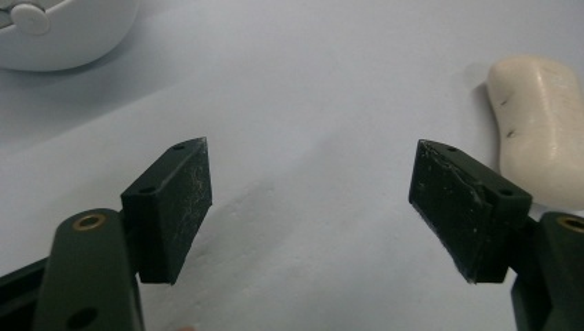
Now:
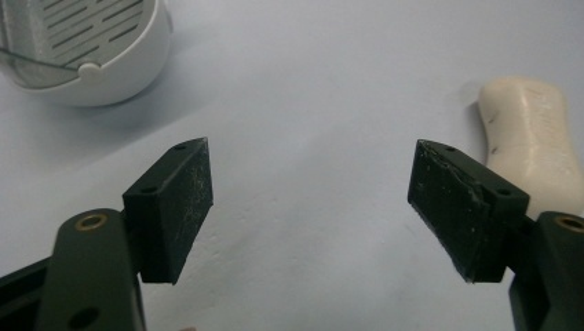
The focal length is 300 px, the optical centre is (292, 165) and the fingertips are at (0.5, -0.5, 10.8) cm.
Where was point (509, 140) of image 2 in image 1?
[527, 122]
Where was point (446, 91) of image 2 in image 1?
[452, 72]
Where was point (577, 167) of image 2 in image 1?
out of view
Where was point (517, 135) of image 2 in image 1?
[535, 117]
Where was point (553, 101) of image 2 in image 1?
[569, 81]
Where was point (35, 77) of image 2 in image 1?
out of view
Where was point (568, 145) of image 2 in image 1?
out of view
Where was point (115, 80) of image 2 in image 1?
[67, 35]
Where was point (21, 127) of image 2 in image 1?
out of view
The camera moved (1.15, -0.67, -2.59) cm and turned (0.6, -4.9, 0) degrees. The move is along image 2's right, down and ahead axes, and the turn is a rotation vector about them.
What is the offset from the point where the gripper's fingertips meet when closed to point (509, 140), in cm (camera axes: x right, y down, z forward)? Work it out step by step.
Same point in image 1: (527, 122)
Lens distortion: small
Without the rotation = (527, 122) rotated by (-0.6, 4.9, 0) degrees = (571, 122)
Shift in x = 571 - 509 = 62 px
Pixels from centre = 571 - 292 = 279 px
Depth = (focal length · move right - pixels from centre · move ahead) / shift = (300 · 1.15 - 279 · (-2.59)) / 62 = (345 - (-722.61)) / 62 = 1067.61 / 62 = 17.2 cm
Right of the camera ≈ 12.6 cm
Down from the camera ≈ -1.5 cm
From the fingertips = (right, down, depth) - fingertips = (12.6, -1.5, 17.2) - (0.5, -0.5, 10.8) = (12.1, -1.0, 6.4) cm
Between the fingers? no
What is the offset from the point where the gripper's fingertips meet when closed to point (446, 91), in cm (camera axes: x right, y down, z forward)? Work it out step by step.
Same point in image 1: (452, 72)
Lens distortion: small
Without the rotation = (452, 72) rotated by (-0.6, 4.9, 0) degrees = (486, 71)
Shift in x = 486 - 446 = 40 px
Pixels from centre = 486 - 292 = 194 px
Depth = (focal length · move right - pixels from centre · move ahead) / shift = (300 · 1.15 - 194 · (-2.59)) / 40 = (345 - (-502.46)) / 40 = 847.46 / 40 = 21.2 cm
Right of the camera = (x - centre x) · depth / focal length = (446 - 292) · 21.2 / 300 = 10.9 cm
Down from the camera = (y - centre y) · depth / focal length = (91 - 165) · 21.2 / 300 = -5.2 cm
From the fingertips = (right, down, depth) - fingertips = (10.9, -5.2, 21.2) - (0.5, -0.5, 10.8) = (10.4, -4.7, 10.4) cm
Between the fingers? no
